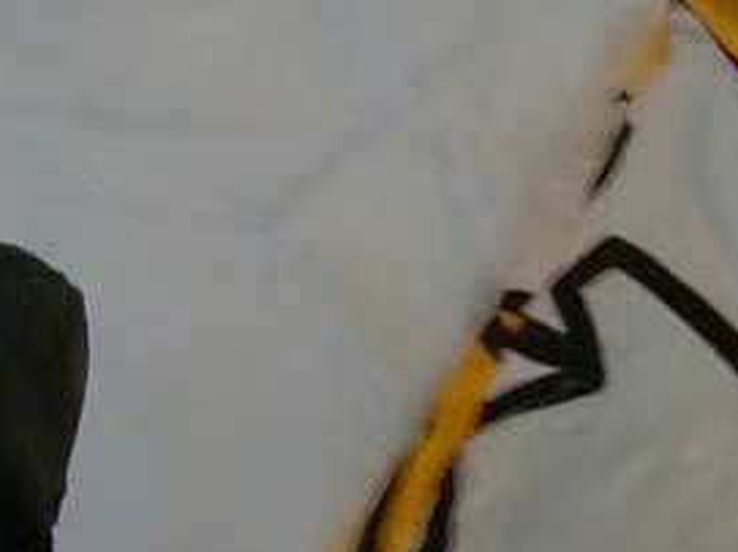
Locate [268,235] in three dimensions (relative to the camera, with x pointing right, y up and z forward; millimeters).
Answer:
(-20, 8, 220)

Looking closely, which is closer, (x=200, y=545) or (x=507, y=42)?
(x=200, y=545)

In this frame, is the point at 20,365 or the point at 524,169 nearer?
the point at 20,365

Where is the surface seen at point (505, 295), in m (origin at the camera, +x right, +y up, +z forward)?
(0.025, -0.003, 0.209)

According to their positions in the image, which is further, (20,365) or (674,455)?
(674,455)

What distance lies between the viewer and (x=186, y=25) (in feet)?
0.816

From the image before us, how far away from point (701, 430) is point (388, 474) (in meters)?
0.059

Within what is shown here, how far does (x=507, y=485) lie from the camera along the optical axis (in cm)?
20.1

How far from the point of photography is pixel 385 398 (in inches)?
7.92

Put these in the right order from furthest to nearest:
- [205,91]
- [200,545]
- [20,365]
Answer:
[205,91] > [200,545] > [20,365]

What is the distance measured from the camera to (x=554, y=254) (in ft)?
0.700

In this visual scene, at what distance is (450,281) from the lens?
0.210 meters

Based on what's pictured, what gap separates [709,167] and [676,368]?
0.043 meters

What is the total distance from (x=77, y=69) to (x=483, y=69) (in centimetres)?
8.8

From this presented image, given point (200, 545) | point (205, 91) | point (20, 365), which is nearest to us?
point (20, 365)

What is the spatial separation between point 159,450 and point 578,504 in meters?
0.076

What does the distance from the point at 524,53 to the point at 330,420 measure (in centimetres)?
9.5

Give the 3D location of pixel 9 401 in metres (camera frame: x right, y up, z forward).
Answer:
(-0.027, -0.009, 0.083)

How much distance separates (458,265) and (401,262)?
0.036 ft

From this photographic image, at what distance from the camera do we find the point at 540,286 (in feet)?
0.689

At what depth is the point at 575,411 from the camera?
20.5cm

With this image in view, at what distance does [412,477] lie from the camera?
19.9 centimetres

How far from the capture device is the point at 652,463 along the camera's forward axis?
0.206 m
